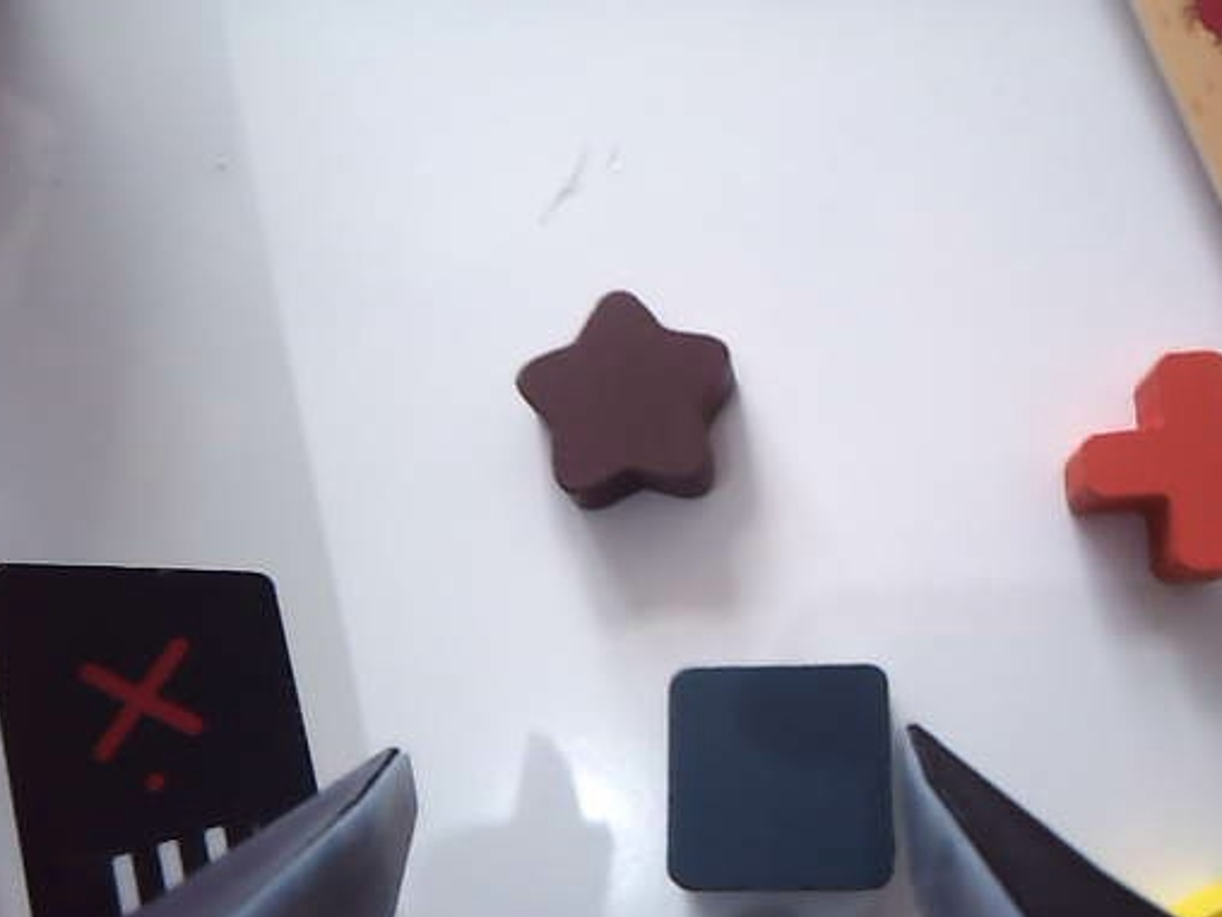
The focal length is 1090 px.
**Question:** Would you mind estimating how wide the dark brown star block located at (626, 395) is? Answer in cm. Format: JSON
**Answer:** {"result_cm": 3.0}

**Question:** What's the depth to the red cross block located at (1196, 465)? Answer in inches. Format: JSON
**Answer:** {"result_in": 6.2}

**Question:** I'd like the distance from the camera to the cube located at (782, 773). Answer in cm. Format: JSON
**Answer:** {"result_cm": 15.5}

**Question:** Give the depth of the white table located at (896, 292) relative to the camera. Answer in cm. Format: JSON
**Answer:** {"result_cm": 17.6}

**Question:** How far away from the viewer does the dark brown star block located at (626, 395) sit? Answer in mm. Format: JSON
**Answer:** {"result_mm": 166}

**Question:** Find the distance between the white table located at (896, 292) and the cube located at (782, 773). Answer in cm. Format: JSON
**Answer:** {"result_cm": 7.9}

